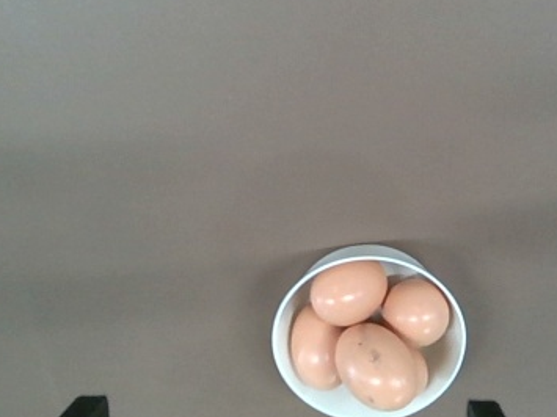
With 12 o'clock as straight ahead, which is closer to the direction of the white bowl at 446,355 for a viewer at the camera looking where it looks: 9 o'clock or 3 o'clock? 3 o'clock
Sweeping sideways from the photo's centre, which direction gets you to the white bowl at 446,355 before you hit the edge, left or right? right
